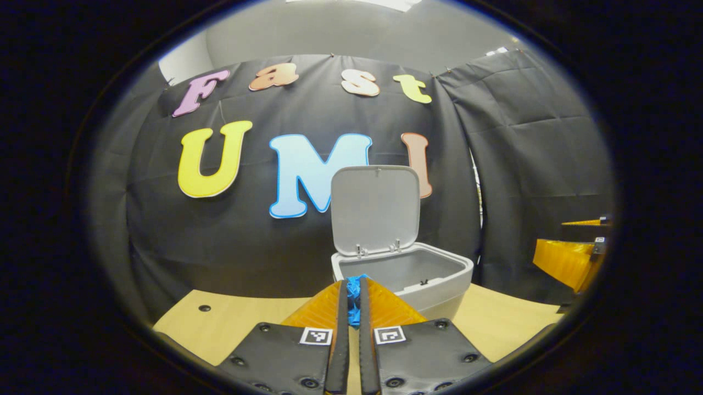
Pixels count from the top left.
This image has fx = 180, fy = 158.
Let me know the depth of pixel 272,250. In mm, please.
588 mm

Pixel 346,271 and pixel 313,282: which one is nearer to the camera?
pixel 346,271

Which object lies further away from the lens, pixel 269,179 or pixel 370,203?
pixel 269,179

For this photo, is pixel 395,247 or pixel 241,148 closer to the camera?
pixel 395,247

